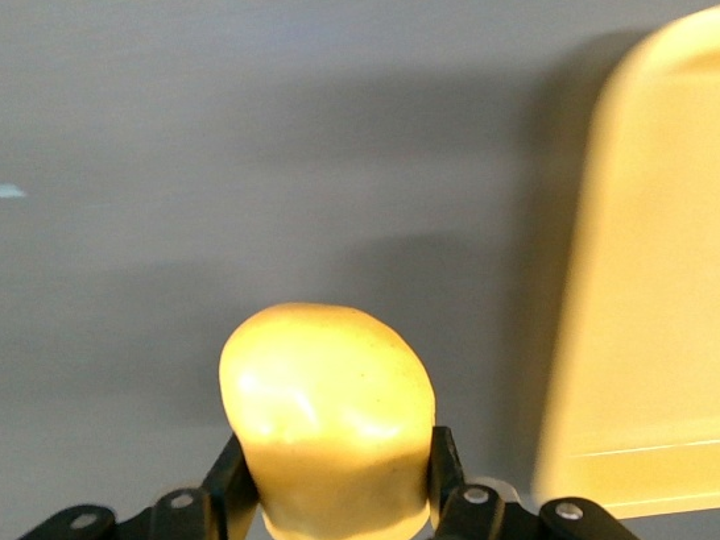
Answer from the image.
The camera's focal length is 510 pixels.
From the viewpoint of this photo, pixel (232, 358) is 0.136 metres away.
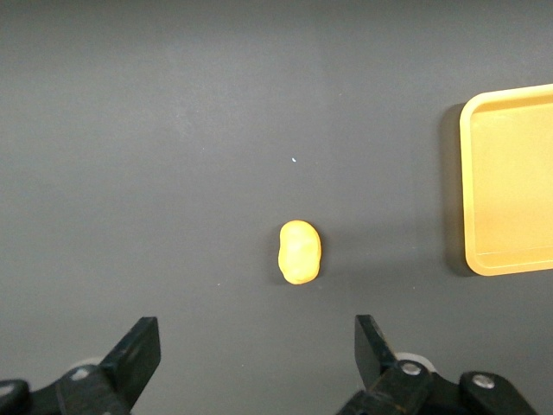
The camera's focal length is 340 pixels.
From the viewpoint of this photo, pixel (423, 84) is 0.480 metres away.
